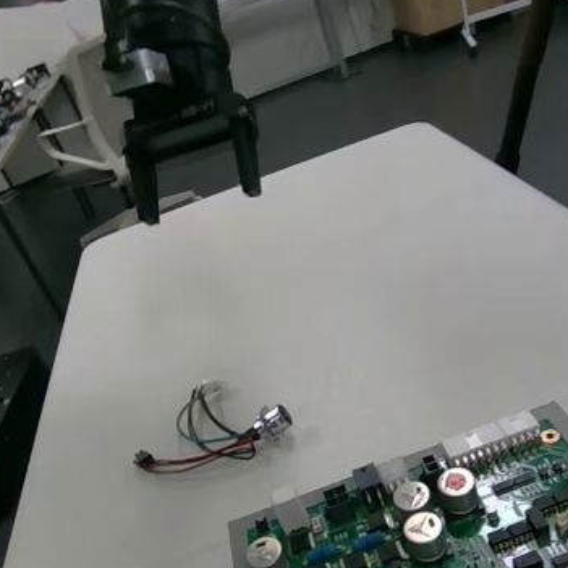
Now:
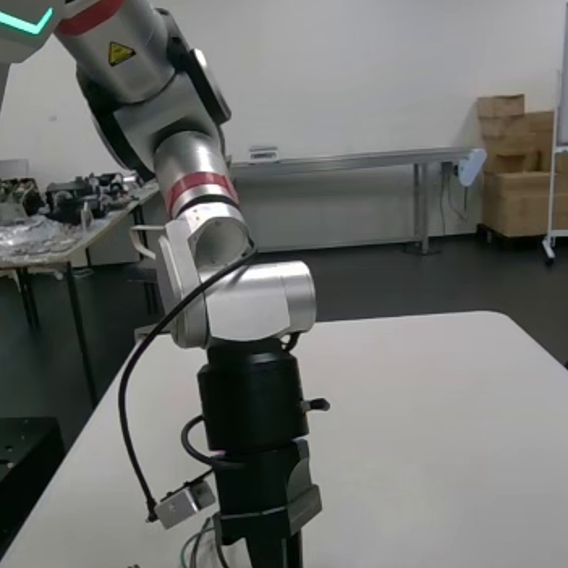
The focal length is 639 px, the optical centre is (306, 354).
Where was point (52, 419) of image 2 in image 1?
[30, 349]
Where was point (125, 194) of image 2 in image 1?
[20, 101]
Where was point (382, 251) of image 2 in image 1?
[302, 87]
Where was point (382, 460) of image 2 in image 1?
[336, 295]
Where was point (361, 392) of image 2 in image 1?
[304, 238]
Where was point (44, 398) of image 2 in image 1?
[15, 332]
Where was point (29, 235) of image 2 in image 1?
out of view
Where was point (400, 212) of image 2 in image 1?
[310, 39]
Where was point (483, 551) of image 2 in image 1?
[437, 348]
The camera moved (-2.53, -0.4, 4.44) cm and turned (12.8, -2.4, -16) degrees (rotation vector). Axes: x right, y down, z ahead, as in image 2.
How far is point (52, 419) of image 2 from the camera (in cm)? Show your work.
Same point in image 1: (30, 349)
Lens distortion: small
Without the rotation = (30, 349) rotated by (-12.8, 2.4, 16) degrees = (51, 418)
Parallax in x = 51 - 52 = -1 px, too small to triangulate
Estimated depth ~ 221.5 cm
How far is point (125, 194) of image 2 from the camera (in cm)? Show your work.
Same point in image 1: (20, 101)
Lens distortion: small
Without the rotation = (20, 101) rotated by (-12.8, 2.4, 16) degrees = (125, 198)
Parallax in y = 198 - 194 = 4 px, too small to triangulate
Estimated depth ~ 393.1 cm
